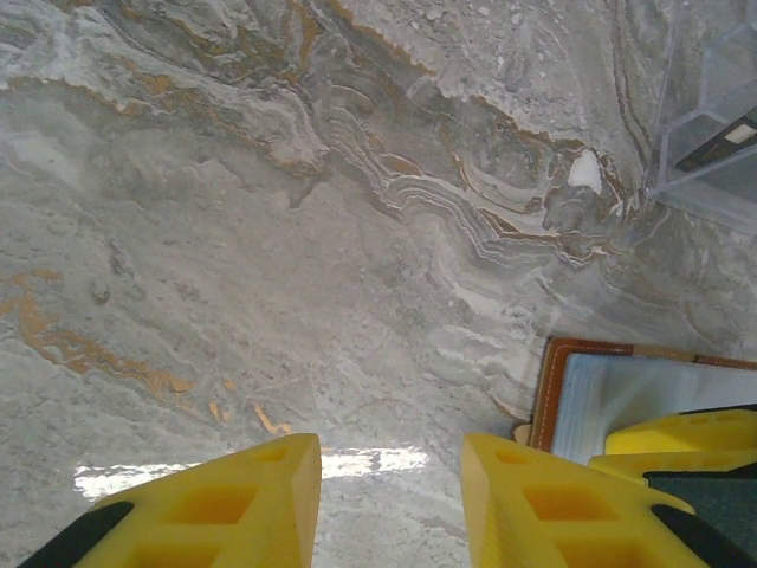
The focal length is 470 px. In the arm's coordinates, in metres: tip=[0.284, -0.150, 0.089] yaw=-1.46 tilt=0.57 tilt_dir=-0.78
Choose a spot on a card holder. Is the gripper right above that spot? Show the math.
Card holder: pixel (578, 389)
Spot straight below the gripper: (292, 366)
Offset right in the picture ≈ 0.132 m
Offset up in the picture ≈ -0.026 m
Picture right, in the arm's axes = (cos(yaw), sin(yaw)) = (cos(-1.46), sin(-1.46)) = (0.111, -0.994)
Picture up, in the arm's axes = (-sin(yaw), cos(yaw)) = (0.994, 0.111)
Move = offset right × picture right + offset up × picture up = 0.132 × (0.111, -0.994) + (-0.026) × (0.994, 0.111) = (-0.011, -0.134) m
Goal = tip + move = (0.284, -0.150) + (-0.011, -0.134) = (0.273, -0.284) m
Length of the move = √((-0.011)² + (-0.134)²) = 0.134 m
Lined up (within 0.02 m)? 0.134 ≥ 0.02, so no
